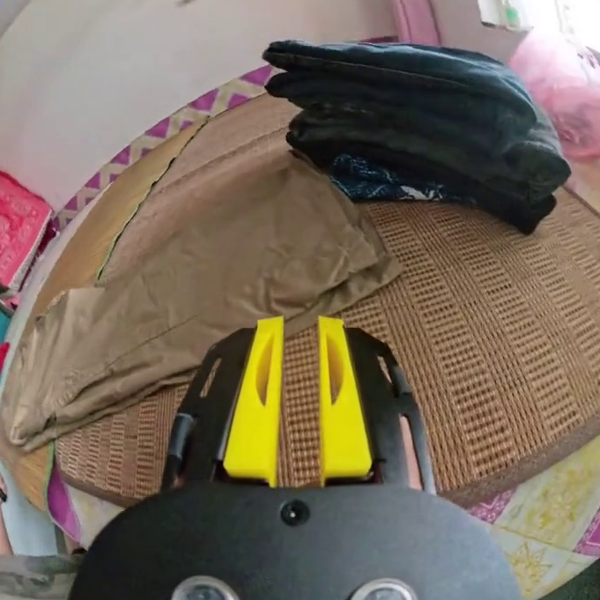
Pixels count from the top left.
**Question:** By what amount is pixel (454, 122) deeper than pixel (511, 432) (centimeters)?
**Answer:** 11 cm

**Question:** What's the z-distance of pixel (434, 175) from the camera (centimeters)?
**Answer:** 37 cm

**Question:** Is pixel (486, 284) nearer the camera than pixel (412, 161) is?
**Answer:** yes

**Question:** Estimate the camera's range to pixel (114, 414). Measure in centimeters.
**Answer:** 36 cm

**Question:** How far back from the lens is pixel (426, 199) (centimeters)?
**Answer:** 38 cm

